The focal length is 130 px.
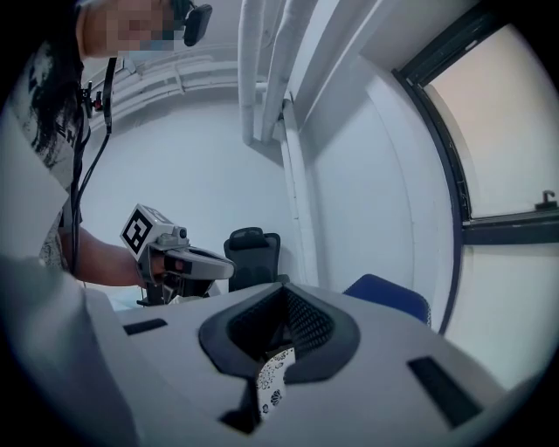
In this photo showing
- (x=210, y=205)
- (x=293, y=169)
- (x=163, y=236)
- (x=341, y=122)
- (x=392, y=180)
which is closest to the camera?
(x=163, y=236)

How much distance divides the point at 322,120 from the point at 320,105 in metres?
0.130

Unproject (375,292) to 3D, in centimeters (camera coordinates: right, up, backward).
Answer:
(31.7, -24.2, -35.8)

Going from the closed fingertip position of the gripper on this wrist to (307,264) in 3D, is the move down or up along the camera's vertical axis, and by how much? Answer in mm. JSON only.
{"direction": "down", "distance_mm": 243}

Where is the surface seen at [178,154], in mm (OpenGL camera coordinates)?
(-1135, 726, -1150)

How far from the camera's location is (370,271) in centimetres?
57.5

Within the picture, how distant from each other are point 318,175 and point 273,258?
77.4cm

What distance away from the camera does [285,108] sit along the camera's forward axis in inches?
33.87

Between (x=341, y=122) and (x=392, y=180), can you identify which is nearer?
(x=392, y=180)

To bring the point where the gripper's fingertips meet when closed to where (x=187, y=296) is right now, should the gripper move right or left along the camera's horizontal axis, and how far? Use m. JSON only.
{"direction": "left", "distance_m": 0.167}

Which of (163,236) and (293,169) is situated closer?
(163,236)

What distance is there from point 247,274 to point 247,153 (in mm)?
1214

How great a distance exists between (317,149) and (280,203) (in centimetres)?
62.8

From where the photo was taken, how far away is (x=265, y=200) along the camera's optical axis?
131.4 cm

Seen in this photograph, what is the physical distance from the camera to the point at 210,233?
3.872 feet

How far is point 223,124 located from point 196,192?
0.869m

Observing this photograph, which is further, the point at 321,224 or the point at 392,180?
the point at 321,224

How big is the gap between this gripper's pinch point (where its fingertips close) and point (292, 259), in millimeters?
1274

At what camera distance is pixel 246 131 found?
1.124 m

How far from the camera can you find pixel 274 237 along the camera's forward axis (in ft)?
3.732

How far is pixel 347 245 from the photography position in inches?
29.83

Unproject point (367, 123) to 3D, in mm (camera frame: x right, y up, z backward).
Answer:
(394, 446, -459)

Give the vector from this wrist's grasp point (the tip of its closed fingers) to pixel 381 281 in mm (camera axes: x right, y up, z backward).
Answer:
(338, -150, -246)

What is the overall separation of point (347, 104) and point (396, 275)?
87.9 centimetres

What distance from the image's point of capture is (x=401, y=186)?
38.3 centimetres

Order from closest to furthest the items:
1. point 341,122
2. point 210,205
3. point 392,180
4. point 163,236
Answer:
point 163,236, point 392,180, point 341,122, point 210,205

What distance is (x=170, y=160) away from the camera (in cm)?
112.9
